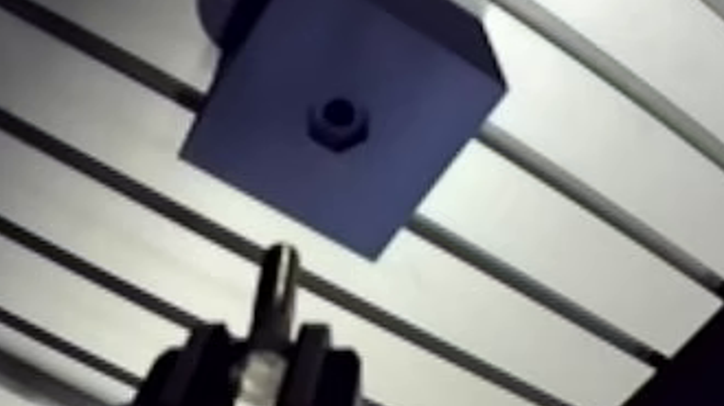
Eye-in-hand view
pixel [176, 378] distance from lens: 148 mm
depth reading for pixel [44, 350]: 394 mm
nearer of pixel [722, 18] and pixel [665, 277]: pixel [722, 18]
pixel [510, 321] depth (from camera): 380 mm
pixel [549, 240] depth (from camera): 357 mm
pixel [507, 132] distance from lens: 339 mm
